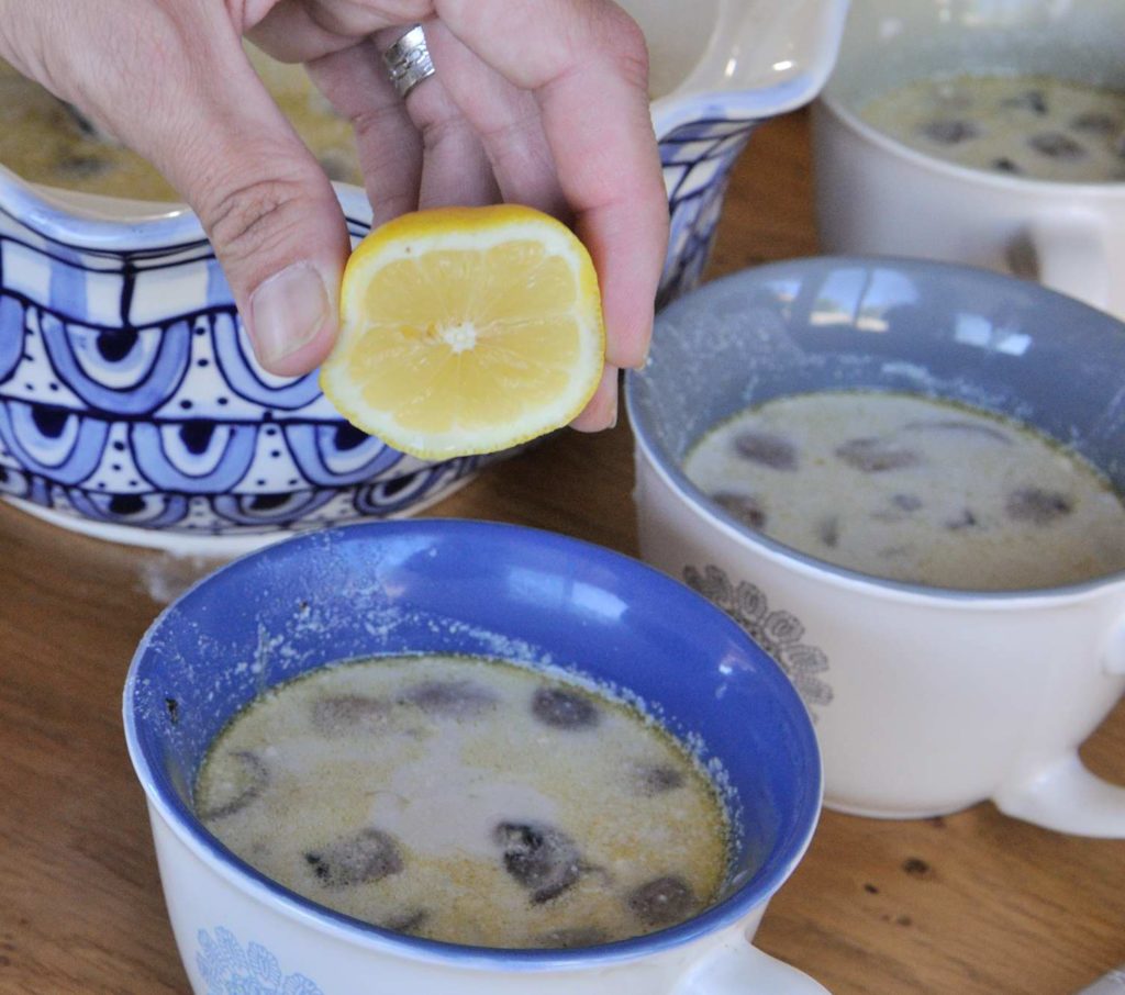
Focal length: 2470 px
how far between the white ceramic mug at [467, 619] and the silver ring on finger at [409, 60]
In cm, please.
11.3 cm

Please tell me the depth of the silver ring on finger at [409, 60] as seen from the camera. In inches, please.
19.6 in

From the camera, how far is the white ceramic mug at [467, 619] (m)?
0.486 m

